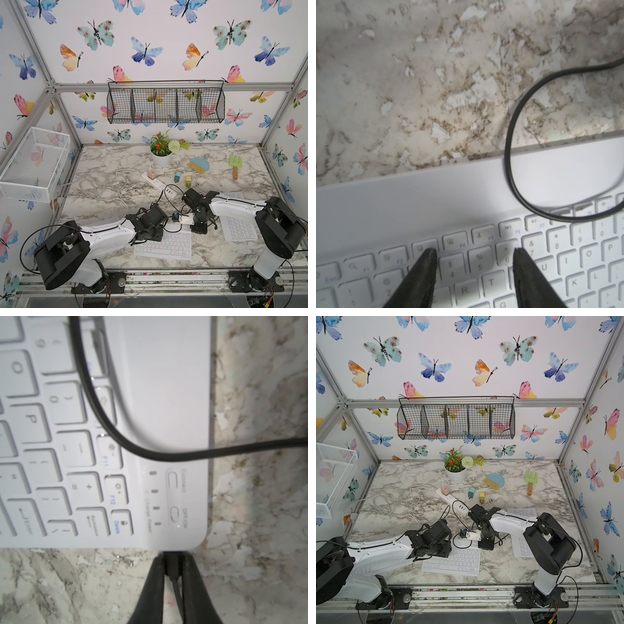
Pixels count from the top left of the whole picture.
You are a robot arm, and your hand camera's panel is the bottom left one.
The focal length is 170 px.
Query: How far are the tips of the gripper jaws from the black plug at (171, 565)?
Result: The fingertips are 0.4 centimeters from the black plug at (171, 565).
